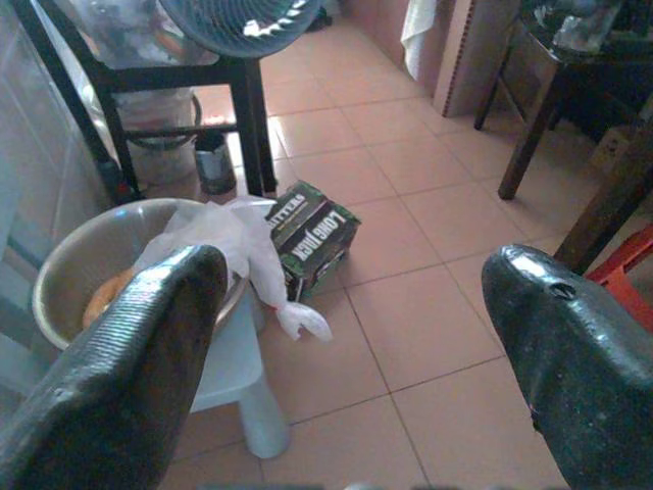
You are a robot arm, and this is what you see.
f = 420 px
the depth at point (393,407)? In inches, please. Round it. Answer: Roughly 32 in from the viewpoint.
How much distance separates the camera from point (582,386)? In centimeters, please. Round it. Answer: That's 6 cm.
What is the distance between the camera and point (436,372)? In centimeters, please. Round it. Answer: About 87 cm.
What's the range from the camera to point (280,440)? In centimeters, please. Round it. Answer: Roughly 73 cm.
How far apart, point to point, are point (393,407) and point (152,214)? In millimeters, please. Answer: Around 574 mm, point to point.
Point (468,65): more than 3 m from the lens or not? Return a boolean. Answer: False
